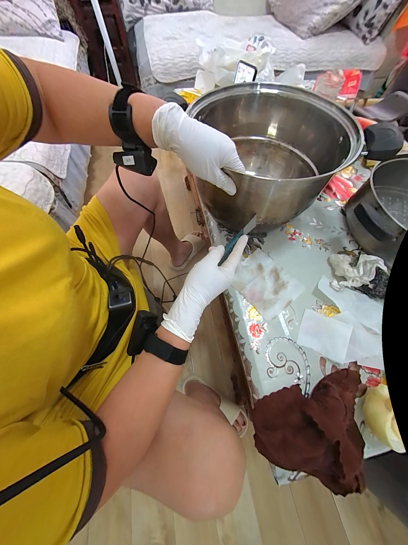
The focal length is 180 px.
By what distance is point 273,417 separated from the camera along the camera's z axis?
0.289 meters

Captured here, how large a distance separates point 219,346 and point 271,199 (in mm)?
623

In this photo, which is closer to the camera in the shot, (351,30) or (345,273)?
(345,273)

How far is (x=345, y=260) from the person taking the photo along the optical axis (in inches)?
15.20

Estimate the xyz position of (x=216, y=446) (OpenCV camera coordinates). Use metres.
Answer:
(0.016, 0.233, 0.240)

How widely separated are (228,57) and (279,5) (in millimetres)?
1408

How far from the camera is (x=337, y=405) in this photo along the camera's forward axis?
0.894 ft

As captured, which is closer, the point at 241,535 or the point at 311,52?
the point at 241,535

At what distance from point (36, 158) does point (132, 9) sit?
4.635ft

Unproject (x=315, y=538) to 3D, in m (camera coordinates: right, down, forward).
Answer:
(0.314, 0.751, 0.505)

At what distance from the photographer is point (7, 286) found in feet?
0.574

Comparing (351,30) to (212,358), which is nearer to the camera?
(212,358)

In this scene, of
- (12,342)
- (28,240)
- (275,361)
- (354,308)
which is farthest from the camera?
(354,308)

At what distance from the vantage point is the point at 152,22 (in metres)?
1.167

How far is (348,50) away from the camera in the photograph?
112.7cm

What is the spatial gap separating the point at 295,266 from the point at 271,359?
21.1cm

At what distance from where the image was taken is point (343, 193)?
519mm

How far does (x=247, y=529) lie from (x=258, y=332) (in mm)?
637

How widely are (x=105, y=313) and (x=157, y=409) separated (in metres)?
0.213

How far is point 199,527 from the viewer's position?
0.524 metres

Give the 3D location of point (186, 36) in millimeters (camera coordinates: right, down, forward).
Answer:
(-98, -1330, 1007)

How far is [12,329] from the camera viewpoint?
0.544ft

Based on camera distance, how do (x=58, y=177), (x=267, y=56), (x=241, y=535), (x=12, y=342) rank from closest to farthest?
(x=12, y=342)
(x=241, y=535)
(x=267, y=56)
(x=58, y=177)
